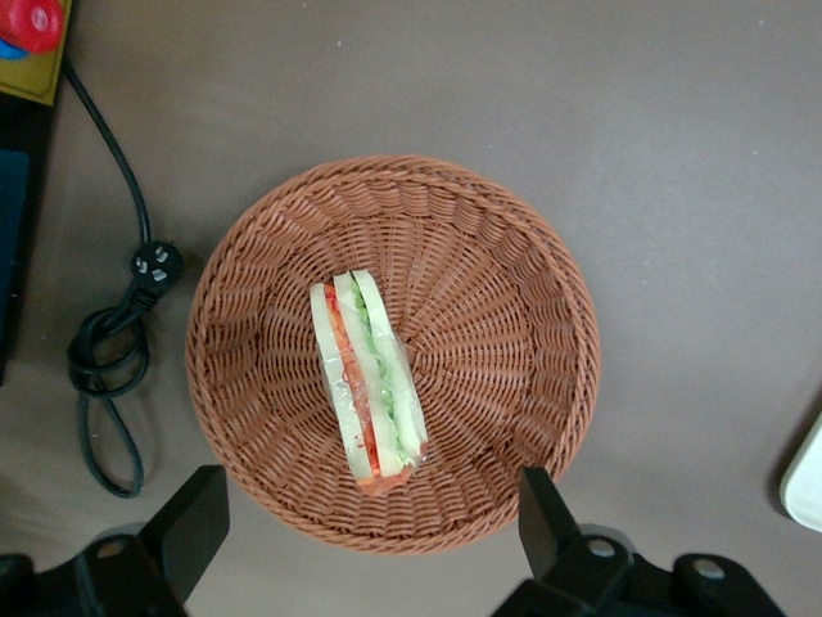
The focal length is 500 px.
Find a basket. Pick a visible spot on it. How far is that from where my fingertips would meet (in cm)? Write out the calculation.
Where the fingertips would meet: at (377, 474), depth ≈ 16.3 cm
Basket: at (514, 246), depth ≈ 34.9 cm
Ahead = object depth − fingertip depth = 34.9 − 16.3 = 18.6 cm
Right of the fingertips ≈ 8.2 cm
Down from the fingertips ≈ -10.1 cm
Distance = √(ahead² + right² + down²) = √(18.6² + 8.2² + (-10.1)²) = 22.7 cm
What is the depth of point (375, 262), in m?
0.376
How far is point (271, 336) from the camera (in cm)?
39.2
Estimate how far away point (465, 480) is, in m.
0.398
